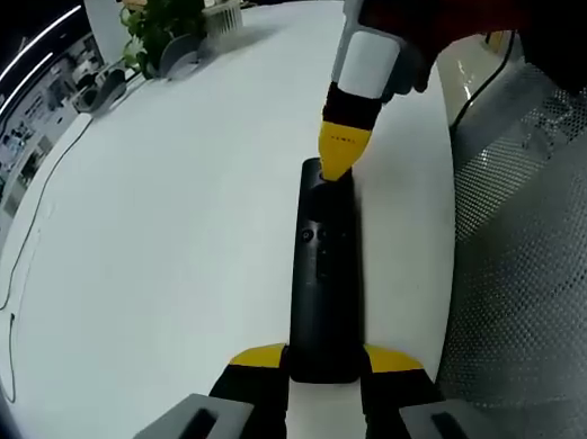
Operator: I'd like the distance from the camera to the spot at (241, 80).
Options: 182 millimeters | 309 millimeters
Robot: 309 millimeters
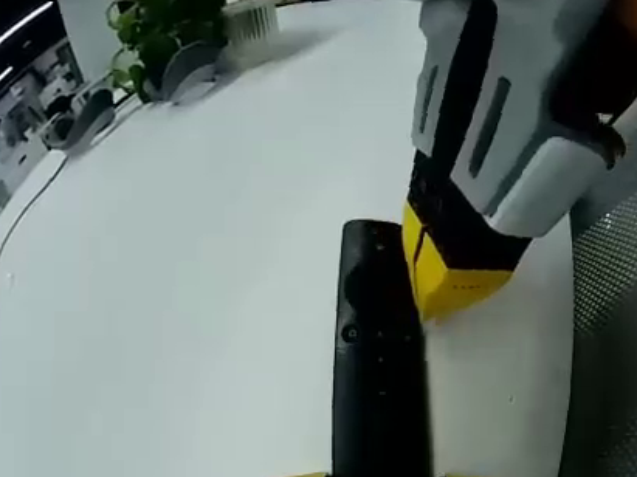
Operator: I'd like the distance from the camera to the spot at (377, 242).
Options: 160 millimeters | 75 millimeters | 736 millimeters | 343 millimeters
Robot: 160 millimeters
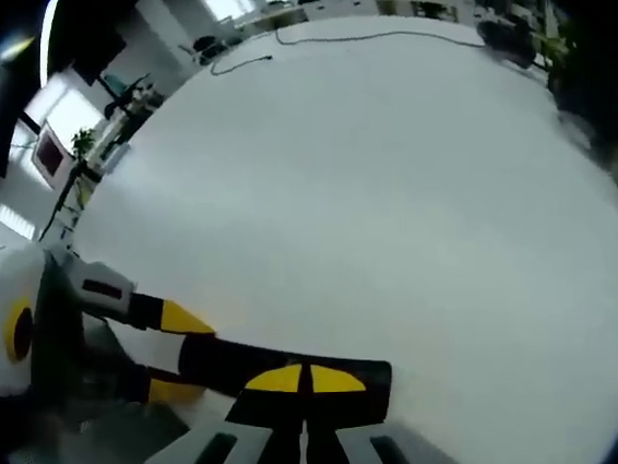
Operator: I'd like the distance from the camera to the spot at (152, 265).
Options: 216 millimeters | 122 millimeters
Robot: 216 millimeters
